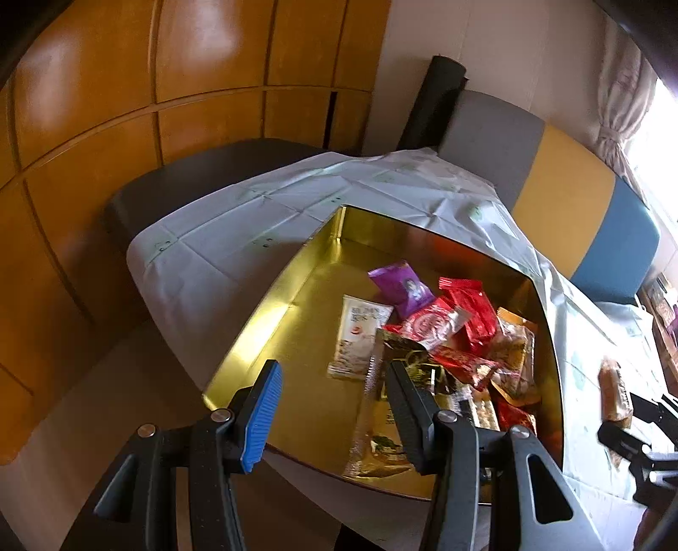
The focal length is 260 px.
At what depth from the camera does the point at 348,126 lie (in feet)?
3.68

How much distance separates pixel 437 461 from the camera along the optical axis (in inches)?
2.39

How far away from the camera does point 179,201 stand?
382 millimetres

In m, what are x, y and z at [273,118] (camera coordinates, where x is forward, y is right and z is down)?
(0.757, -0.212, -0.635)

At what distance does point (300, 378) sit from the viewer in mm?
205

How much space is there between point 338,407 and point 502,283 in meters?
0.26

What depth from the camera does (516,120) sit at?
64.4 centimetres

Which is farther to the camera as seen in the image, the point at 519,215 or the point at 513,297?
the point at 519,215

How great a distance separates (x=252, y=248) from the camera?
1.023 ft

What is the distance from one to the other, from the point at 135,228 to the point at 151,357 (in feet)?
2.07

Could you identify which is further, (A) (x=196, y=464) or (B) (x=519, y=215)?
(B) (x=519, y=215)

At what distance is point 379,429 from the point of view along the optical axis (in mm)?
164

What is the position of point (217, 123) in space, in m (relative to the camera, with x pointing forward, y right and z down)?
(0.599, -0.346, -0.516)

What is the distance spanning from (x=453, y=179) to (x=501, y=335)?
1.985 feet

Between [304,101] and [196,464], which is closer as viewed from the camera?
[196,464]

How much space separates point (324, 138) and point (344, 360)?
1147 millimetres

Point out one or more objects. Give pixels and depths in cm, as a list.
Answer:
- dark chair seat (204, 170): 48.4 cm
- gold tin box (271, 310): 21.5 cm

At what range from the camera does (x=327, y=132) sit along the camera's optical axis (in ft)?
3.41
